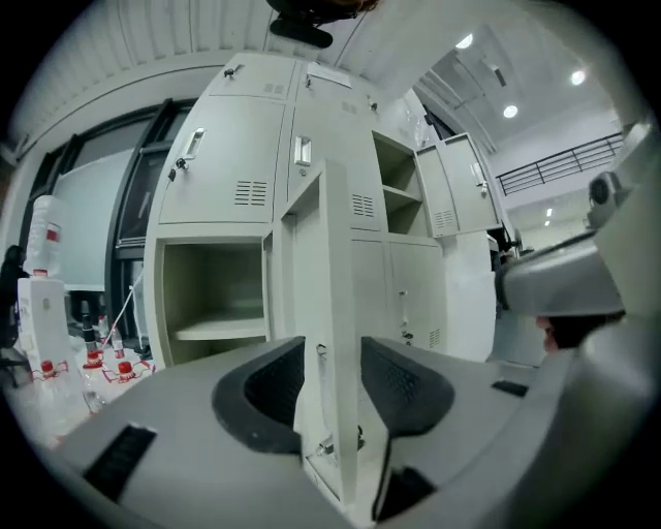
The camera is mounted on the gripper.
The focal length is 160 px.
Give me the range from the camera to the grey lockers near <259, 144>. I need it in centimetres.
Looks like 31.6 cm.

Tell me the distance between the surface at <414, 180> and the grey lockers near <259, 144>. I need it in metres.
0.655 m or so.

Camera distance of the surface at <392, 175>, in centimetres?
Its depth is about 74.5 cm.

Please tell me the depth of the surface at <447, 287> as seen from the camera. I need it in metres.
Around 0.562 m.

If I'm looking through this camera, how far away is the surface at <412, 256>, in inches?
18.8 in.

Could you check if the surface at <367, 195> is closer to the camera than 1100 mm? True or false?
True.

